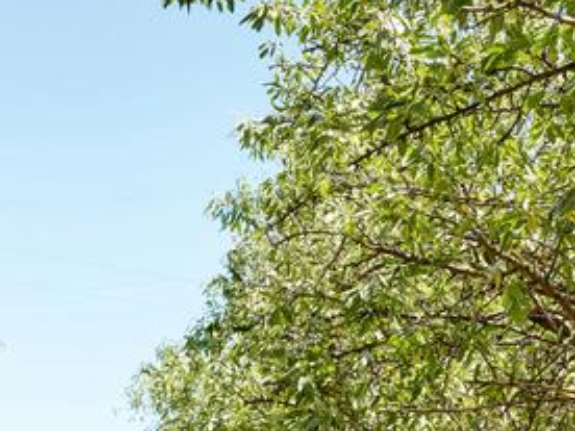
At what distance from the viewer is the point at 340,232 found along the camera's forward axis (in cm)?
829

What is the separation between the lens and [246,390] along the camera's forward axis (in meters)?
15.0

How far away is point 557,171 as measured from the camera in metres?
7.41

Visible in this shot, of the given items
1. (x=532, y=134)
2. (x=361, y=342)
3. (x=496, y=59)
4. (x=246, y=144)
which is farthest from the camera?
(x=246, y=144)

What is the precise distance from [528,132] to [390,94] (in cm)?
173

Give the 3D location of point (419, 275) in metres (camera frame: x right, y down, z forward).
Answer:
(0.85, 0.39, 8.25)

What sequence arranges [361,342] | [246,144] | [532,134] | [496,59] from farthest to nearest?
[246,144], [361,342], [532,134], [496,59]

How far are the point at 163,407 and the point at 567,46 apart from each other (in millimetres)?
21685

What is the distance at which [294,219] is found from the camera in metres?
11.1

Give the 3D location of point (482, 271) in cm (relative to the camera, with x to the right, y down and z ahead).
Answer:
(109, 32, 718)

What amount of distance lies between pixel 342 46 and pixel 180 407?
16379mm

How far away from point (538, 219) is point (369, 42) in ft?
5.18

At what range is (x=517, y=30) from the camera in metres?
5.65

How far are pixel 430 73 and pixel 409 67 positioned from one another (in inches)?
26.5

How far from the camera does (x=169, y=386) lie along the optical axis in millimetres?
24704

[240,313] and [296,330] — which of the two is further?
[240,313]

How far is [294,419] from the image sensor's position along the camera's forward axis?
334 inches

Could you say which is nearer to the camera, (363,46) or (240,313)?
(363,46)

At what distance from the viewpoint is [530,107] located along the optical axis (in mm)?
6067

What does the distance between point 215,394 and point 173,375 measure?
760cm

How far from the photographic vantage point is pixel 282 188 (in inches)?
430

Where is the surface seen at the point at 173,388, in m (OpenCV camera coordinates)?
(-2.21, 3.37, 24.55)

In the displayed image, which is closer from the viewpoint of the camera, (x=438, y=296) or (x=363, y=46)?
(x=363, y=46)
